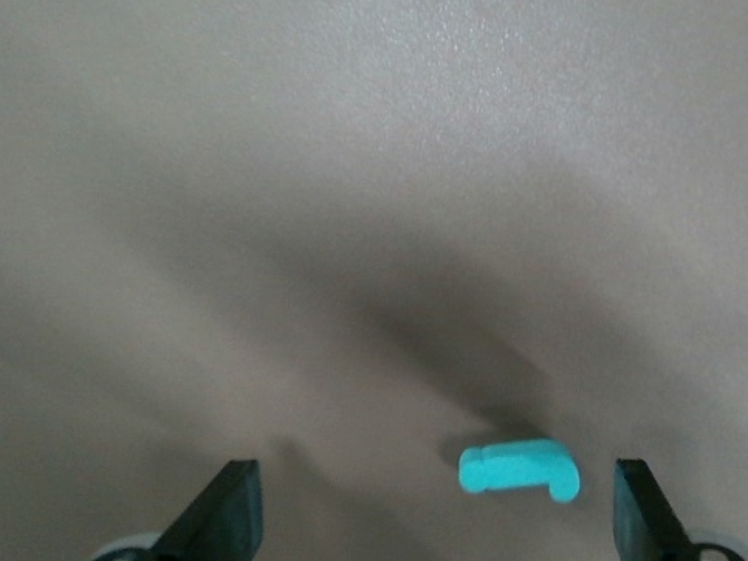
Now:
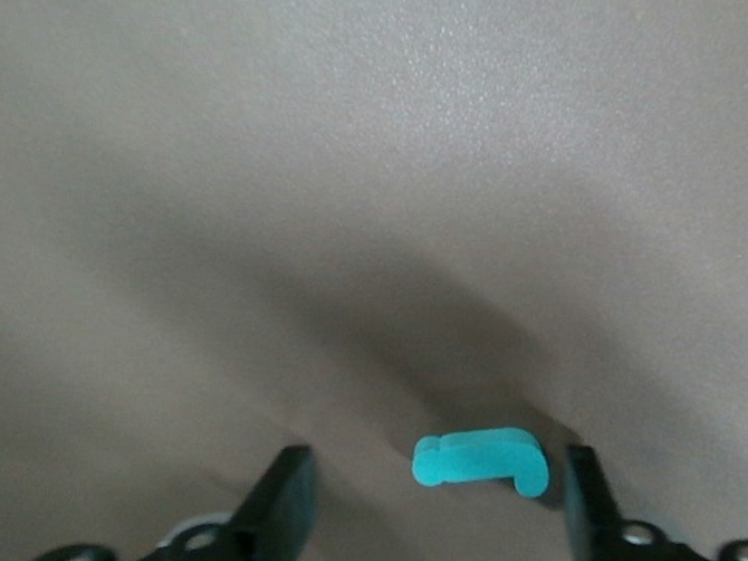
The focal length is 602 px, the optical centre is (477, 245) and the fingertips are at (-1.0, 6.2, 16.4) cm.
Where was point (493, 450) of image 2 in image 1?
[530, 459]
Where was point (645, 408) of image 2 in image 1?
[658, 397]
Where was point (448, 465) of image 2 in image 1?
[491, 474]
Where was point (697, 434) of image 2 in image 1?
[709, 424]
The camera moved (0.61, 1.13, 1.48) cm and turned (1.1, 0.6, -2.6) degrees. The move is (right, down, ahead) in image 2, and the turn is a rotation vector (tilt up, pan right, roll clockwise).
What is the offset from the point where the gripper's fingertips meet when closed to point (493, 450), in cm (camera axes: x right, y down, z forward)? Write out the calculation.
In image 1: (530, 459)
Lens distortion: small
Corrected for the turn = (530, 459) rotated by (-1.1, -0.6, 2.6) degrees = (514, 474)
Shift in y = 474 - 450 = 24 px
Pixels from centre = 474 - 245 = 229 px
Depth = (focal length * move down - pixels from centre * move ahead) / shift = (602 * 1.13 - 229 * 1.48) / 24 = (680.26 - 338.92) / 24 = 341.34 / 24 = 14.2 cm
Right of the camera = (x - centre x) * depth / focal length = (493 - 477) * 14.2 / 602 = 0.4 cm
Down from the camera = (y - centre y) * depth / focal length = (450 - 245) * 14.2 / 602 = 4.8 cm
Offset = (right, down, depth) - fingertips = (0.4, 4.8, 14.2) - (-1.0, 6.2, 16.4) = (1.4, -1.4, -2.2) cm
Between the fingers? maybe
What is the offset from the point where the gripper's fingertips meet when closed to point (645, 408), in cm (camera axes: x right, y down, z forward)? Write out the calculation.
In image 1: (658, 397)
Lens distortion: small
Corrected for the turn = (658, 397) rotated by (-1.1, -0.6, 2.6) degrees = (645, 417)
Shift in y = 417 - 408 = 9 px, too small to triangulate
Depth by eye: about 15.3 cm
Right of the camera = (x - centre x) * depth / focal length = (645 - 477) * 15.3 / 602 = 4.3 cm
Down from the camera = (y - centre y) * depth / focal length = (408 - 245) * 15.3 / 602 = 4.1 cm
Offset = (right, down, depth) - fingertips = (4.3, 4.1, 15.3) - (-1.0, 6.2, 16.4) = (5.3, -2.1, -1.1) cm
Between the fingers? no
